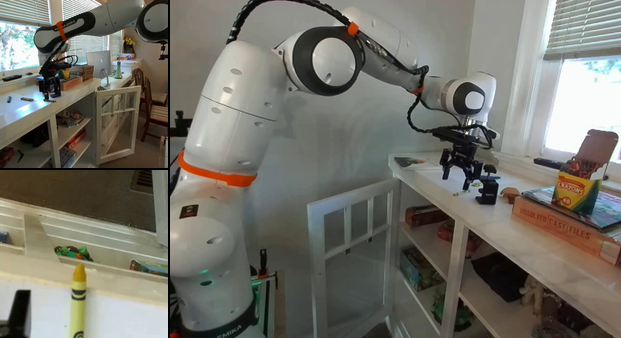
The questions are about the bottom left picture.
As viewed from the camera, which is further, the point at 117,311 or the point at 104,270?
the point at 104,270

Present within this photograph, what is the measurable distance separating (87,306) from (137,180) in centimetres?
114.2

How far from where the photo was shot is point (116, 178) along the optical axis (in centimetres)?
126.1

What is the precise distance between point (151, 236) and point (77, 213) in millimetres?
293

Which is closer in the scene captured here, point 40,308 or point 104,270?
point 40,308

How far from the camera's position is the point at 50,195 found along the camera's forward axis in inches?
48.42

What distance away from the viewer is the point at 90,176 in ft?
4.069

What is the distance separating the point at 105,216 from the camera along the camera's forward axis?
1.289m

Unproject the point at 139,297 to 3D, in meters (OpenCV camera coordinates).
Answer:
(0.035, 0.027, 0.207)

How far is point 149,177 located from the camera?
1.283m

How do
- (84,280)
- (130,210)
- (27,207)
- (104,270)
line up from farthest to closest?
1. (130,210)
2. (27,207)
3. (104,270)
4. (84,280)

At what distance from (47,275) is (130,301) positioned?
0.054m

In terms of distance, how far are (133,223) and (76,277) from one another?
1.151 metres

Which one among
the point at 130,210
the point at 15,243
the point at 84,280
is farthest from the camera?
the point at 130,210

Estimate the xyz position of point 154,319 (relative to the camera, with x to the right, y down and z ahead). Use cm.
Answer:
(4.4, 4.2, 20.7)

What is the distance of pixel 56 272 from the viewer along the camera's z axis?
21.7cm

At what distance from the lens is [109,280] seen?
228 millimetres

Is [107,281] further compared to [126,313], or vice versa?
[107,281]

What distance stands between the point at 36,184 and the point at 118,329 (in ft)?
3.517

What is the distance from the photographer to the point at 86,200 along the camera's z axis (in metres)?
1.259

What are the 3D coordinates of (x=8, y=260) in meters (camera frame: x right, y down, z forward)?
(-0.051, 0.004, 0.215)

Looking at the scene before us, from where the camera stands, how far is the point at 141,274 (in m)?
0.618

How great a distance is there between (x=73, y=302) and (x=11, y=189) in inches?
42.42
